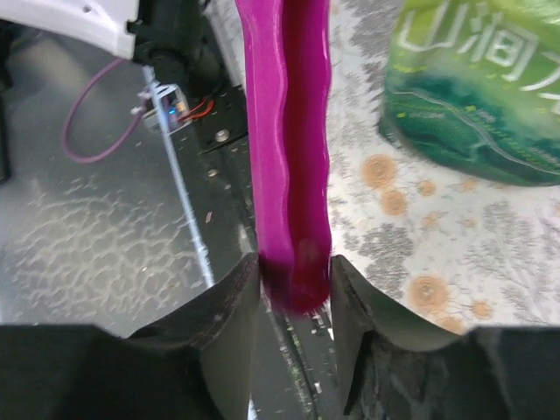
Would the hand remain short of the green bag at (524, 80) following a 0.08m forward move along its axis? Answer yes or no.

Yes.

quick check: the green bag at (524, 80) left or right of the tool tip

Right.

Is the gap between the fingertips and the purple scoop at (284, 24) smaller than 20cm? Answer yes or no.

Yes.

